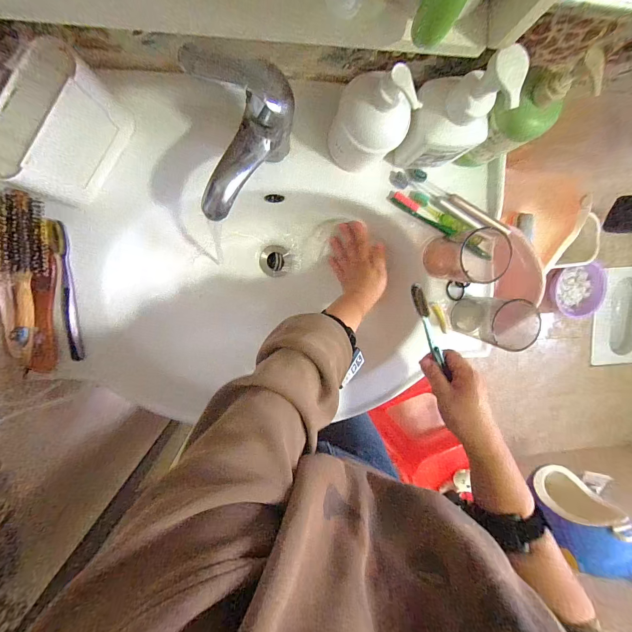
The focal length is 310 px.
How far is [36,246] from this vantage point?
0.36m

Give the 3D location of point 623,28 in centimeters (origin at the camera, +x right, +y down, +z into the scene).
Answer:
(30.2, -28.2, 30.3)

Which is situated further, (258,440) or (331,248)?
(331,248)

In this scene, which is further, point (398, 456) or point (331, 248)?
point (398, 456)

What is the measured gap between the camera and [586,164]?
0.62 meters

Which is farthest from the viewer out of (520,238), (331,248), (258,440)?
(520,238)

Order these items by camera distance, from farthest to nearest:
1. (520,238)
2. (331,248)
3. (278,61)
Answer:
1. (520,238)
2. (331,248)
3. (278,61)

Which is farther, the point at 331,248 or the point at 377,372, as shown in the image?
the point at 331,248

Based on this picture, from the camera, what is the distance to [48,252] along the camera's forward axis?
0.37 metres

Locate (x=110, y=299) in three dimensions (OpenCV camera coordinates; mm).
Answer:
(-283, -23, 425)

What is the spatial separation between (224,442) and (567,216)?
81.1 centimetres

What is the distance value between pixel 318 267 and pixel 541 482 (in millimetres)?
1121

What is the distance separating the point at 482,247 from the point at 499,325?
0.23 m

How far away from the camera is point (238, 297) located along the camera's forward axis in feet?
1.84

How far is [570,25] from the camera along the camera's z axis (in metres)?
0.30

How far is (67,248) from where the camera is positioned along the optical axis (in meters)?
0.38

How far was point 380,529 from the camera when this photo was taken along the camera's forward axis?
251mm

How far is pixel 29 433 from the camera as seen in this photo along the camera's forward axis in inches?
15.66

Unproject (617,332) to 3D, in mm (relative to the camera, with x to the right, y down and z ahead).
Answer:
(1477, 78, 1511)

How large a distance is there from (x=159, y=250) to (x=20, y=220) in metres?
0.16

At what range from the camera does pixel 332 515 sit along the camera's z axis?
9.39 inches

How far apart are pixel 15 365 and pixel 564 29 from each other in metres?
0.70

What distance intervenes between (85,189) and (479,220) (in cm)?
51.1
